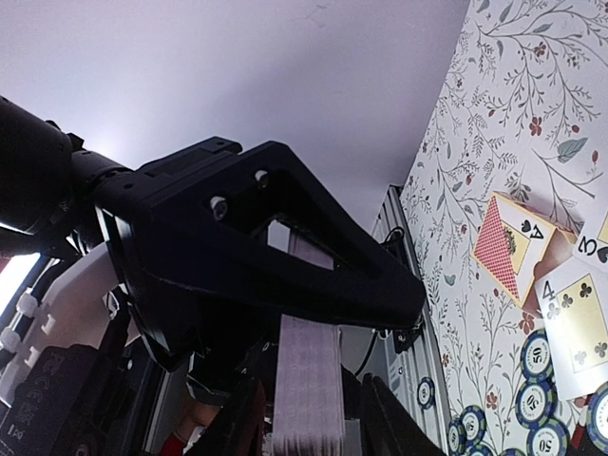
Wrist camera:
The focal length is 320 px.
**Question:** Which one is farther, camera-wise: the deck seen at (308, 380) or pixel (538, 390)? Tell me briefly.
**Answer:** Pixel (538, 390).

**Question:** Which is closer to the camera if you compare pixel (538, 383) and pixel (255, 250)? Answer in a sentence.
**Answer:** It looks like pixel (255, 250) is nearer.

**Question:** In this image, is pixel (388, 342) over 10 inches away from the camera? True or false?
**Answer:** True

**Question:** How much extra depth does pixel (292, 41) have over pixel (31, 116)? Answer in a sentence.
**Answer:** It's 13.8 inches deeper.

